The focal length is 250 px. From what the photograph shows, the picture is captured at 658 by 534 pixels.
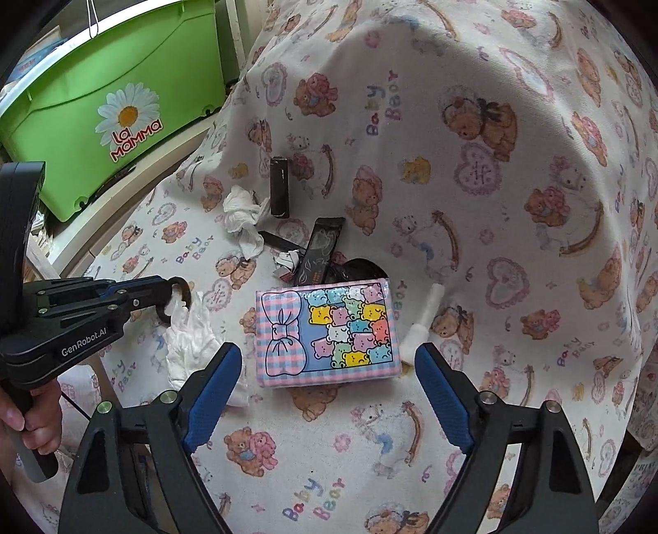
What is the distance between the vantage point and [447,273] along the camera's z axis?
14.5cm

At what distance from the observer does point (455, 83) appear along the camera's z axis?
7.7 centimetres

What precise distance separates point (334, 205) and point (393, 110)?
0.084 metres

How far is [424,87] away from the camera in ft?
0.289

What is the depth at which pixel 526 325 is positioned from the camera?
0.131m

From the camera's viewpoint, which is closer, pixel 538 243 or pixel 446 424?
pixel 446 424

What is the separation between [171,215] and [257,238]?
12.9 centimetres

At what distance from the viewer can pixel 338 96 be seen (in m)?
0.119

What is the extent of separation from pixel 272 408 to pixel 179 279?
4.78 inches

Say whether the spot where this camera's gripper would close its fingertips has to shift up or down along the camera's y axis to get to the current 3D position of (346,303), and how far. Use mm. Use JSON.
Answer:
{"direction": "up", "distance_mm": 23}

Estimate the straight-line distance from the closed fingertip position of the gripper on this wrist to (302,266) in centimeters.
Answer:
6.1

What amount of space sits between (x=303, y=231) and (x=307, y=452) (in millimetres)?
156

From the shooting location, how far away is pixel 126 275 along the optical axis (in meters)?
0.194

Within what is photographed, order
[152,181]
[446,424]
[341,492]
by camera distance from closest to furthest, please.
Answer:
[446,424], [341,492], [152,181]

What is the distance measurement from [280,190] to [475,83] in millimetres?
151

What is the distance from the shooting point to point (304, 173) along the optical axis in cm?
17.7

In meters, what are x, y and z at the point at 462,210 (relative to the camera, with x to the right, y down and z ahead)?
(0.072, -0.036, 0.120)

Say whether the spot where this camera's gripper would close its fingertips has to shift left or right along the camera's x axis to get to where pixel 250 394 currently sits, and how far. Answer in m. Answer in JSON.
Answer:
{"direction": "left", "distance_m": 0.048}

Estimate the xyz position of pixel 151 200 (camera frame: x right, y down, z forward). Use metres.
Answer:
(-0.219, -0.095, 0.248)

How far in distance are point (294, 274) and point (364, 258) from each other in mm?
50

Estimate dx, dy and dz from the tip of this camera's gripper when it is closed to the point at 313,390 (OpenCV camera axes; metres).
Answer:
(-0.010, 0.029, 0.006)

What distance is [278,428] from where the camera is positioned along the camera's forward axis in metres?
0.124

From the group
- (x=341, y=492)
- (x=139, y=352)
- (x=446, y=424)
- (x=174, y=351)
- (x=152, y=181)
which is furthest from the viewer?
(x=152, y=181)

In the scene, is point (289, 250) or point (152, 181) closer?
point (289, 250)

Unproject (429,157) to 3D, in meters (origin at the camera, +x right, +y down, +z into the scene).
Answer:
(0.052, -0.061, 0.112)

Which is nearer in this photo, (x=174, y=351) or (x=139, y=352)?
(x=174, y=351)

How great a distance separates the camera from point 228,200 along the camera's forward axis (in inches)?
8.09
